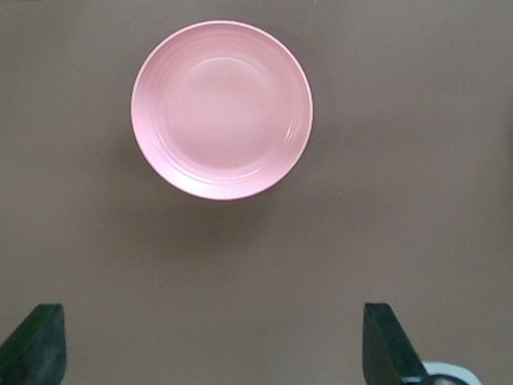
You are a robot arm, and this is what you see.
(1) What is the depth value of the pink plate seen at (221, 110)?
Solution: 575 millimeters
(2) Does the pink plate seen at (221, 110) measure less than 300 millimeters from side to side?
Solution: Yes
